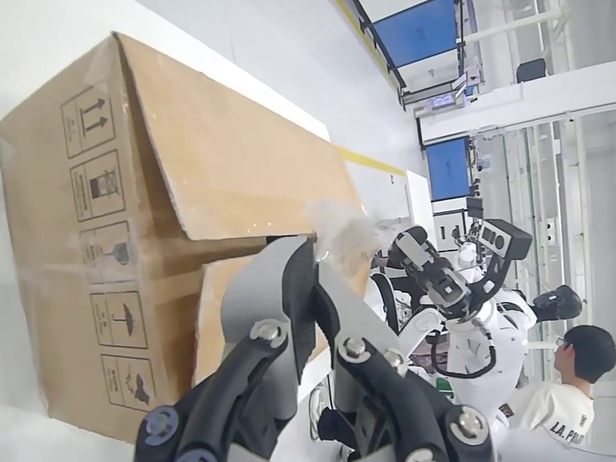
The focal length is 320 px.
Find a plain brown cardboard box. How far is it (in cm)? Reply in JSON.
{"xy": [139, 172], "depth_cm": 16.3}
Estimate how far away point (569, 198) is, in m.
7.335
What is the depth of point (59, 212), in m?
0.193
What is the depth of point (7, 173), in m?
0.220
